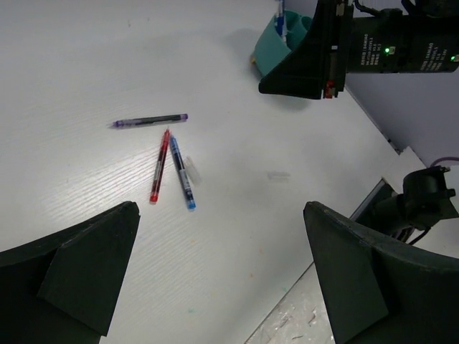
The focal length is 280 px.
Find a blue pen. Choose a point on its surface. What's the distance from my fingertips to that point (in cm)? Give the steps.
Where the fingertips would meet: at (220, 206), depth: about 14.9 cm
Blue pen: at (174, 147), depth: about 41.1 cm
Ahead = object depth - fingertip depth = 41.1 - 14.9 = 26.2 cm
Right of the fingertips: about -7.8 cm
Down from the fingertips: about -5.8 cm
Straight-line distance = sqrt(ahead^2 + right^2 + down^2) = sqrt(26.2^2 + (-7.8)^2 + (-5.8)^2) = 27.9 cm
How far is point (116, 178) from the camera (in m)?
0.359
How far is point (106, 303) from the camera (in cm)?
11.4
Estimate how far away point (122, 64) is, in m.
0.435
